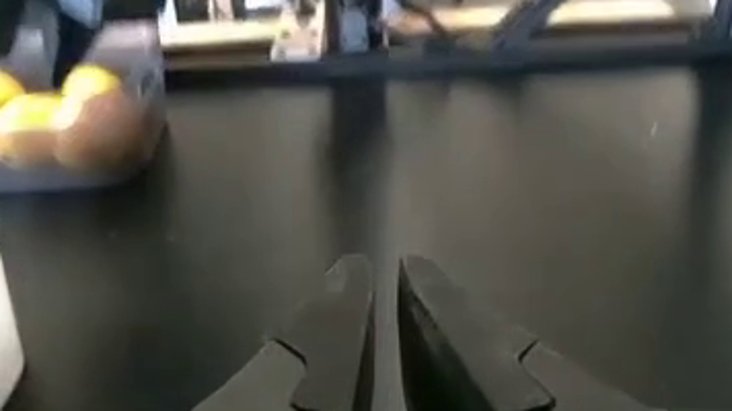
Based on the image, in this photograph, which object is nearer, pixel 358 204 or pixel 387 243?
pixel 387 243

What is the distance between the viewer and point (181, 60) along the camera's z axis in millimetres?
658

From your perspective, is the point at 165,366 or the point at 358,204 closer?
the point at 165,366

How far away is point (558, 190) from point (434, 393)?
1.319 ft

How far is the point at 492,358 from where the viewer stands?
0.235 ft

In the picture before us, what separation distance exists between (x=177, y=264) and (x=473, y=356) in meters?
0.361

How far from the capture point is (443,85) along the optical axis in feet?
2.019

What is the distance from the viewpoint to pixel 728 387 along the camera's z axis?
0.319 m

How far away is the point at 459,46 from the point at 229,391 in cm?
61.3

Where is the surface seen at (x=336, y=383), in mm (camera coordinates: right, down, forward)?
(-3, 17, 65)

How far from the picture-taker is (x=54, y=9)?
38.0 cm

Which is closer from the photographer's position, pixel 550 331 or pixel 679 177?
pixel 550 331

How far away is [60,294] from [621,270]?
327 millimetres

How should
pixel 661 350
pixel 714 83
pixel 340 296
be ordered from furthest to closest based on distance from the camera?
pixel 714 83 > pixel 661 350 > pixel 340 296

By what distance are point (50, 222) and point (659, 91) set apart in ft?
1.649

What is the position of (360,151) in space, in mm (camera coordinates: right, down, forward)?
(-5, -43, 517)

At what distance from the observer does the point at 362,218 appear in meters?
0.442

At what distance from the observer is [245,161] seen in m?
0.512

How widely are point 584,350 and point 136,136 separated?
1.121 feet

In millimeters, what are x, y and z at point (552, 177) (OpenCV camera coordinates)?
(130, -20, 476)

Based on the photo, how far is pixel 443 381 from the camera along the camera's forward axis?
0.256 feet

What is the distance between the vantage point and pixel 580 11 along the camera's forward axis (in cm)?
71.2

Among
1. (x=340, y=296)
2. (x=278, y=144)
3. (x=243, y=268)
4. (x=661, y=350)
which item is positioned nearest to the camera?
(x=340, y=296)
